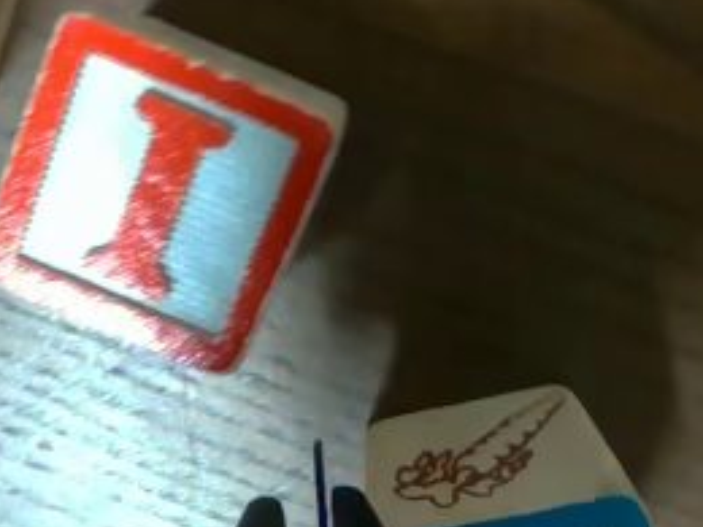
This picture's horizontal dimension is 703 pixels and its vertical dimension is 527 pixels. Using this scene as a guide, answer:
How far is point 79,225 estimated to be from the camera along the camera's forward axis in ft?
0.285

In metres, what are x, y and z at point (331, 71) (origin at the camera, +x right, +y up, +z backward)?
(-0.003, 0.025, -0.113)

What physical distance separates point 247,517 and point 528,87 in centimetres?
6.3

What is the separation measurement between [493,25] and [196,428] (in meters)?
0.068

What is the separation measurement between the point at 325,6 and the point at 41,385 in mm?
66

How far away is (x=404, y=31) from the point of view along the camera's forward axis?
0.112 metres

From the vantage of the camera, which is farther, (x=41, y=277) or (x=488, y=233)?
(x=488, y=233)

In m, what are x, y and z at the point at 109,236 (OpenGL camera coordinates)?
(-0.025, 0.003, -0.087)

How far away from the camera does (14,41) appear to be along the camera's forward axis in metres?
0.112

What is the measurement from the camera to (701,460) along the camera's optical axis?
0.408ft

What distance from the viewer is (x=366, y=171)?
116mm

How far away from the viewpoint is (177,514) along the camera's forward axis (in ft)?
0.417

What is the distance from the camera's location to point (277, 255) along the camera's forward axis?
0.087m

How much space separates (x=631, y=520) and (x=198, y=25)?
7.7 centimetres

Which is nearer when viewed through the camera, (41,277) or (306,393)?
(41,277)

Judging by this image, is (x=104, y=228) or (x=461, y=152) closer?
(x=104, y=228)

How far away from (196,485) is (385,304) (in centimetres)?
3.8

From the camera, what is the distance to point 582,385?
0.401 feet

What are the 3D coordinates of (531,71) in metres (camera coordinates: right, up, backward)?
(0.023, 0.024, -0.113)

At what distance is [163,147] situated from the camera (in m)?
0.085

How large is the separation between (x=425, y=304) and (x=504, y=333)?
11 millimetres
